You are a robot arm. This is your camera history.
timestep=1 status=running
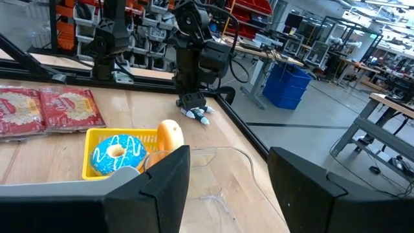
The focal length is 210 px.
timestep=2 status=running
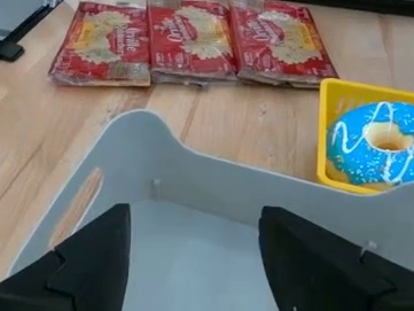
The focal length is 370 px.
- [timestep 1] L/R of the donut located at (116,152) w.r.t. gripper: left
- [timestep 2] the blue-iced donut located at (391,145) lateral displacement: right: 5.7 inches
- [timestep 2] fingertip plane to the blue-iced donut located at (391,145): 5.3 inches
